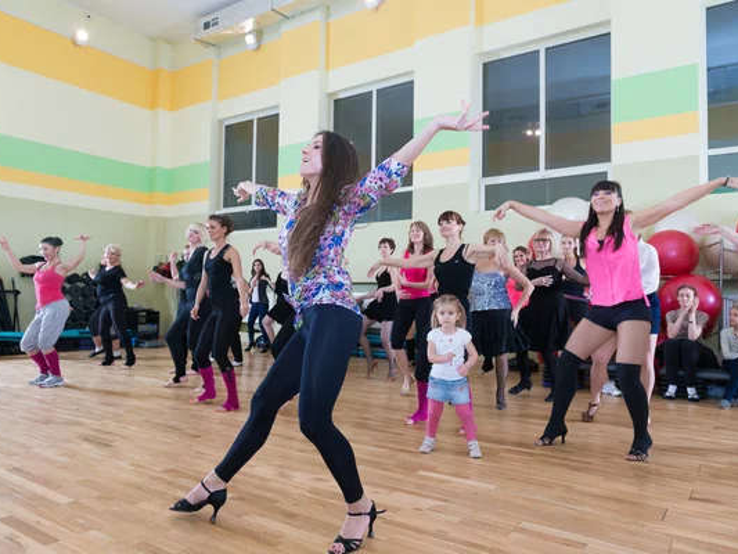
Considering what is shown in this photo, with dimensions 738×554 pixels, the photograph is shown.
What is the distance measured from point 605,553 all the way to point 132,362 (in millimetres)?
5883

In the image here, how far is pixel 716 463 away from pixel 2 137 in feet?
31.6

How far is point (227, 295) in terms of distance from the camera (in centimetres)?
403

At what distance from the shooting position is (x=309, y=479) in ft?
7.97

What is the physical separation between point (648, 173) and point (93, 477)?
226 inches

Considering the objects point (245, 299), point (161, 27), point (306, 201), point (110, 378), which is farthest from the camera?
point (161, 27)

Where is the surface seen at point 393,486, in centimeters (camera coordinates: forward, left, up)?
(236, -10, -87)

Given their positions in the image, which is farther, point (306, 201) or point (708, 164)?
point (708, 164)

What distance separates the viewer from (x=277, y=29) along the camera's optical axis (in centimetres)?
946

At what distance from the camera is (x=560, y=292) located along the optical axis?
4894 millimetres

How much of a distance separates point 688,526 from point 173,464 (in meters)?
2.11

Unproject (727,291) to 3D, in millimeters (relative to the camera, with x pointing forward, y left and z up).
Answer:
(5618, -3514, -142)

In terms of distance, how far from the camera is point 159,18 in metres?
9.76

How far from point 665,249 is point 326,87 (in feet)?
18.5

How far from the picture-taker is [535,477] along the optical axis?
8.31 ft

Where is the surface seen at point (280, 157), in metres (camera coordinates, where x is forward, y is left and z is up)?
(9.08, 1.42, 1.92)

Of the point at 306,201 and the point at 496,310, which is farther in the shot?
the point at 496,310

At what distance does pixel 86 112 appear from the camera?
9.56m

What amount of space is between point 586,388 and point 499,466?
10.2 feet

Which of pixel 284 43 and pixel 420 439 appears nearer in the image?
pixel 420 439

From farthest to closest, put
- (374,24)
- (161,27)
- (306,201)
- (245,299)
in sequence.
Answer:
(161,27), (374,24), (245,299), (306,201)

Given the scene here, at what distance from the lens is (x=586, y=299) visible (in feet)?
16.9

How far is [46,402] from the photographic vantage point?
424cm
